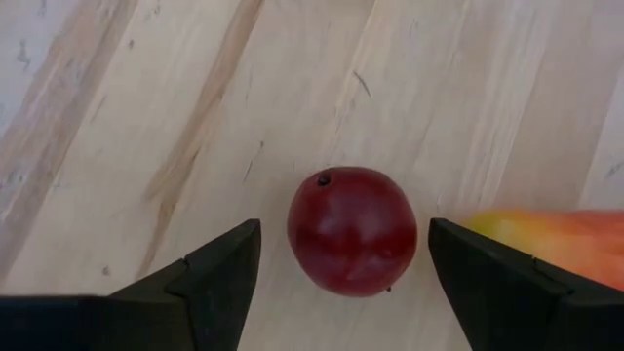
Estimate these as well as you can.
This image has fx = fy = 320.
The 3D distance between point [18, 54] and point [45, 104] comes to 1 inch.
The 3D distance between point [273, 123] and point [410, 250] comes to 3 inches.
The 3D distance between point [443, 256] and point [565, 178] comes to 5 inches.
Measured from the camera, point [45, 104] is 5 inches away.
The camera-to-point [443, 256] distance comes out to 4 inches.
